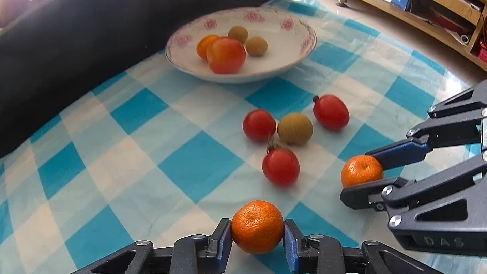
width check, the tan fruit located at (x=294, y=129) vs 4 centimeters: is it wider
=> No.
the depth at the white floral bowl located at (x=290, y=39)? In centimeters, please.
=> Estimated at 28.9 centimeters.
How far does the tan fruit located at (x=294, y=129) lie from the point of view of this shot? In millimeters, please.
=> Close to 200 millimeters.
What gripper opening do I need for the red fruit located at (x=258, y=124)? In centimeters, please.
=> Just about 2.6 centimeters.
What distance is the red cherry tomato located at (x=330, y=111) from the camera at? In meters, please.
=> Depth: 0.208 meters.
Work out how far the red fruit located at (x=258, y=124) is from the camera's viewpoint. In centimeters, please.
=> The red fruit located at (x=258, y=124) sits about 20.3 centimeters away.
